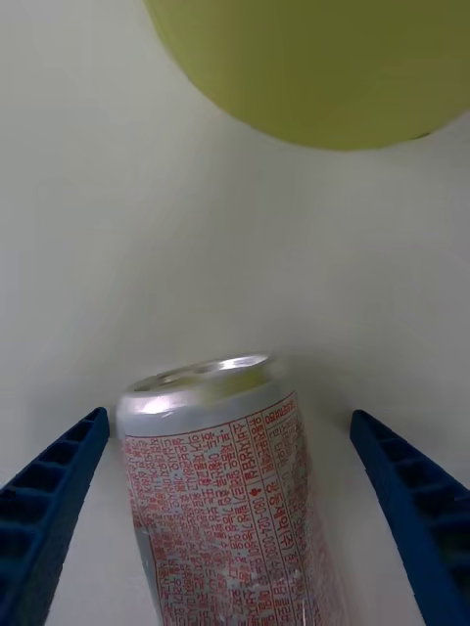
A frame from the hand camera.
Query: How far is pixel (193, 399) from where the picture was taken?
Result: 9.2 centimetres.
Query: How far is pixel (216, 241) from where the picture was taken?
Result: 14.2 centimetres.
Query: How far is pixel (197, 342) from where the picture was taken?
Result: 14.2 centimetres.
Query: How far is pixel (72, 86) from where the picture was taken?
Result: 14.2 centimetres.
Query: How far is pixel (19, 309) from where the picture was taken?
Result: 14.1 centimetres.
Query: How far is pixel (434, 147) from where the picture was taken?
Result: 14.4 centimetres.
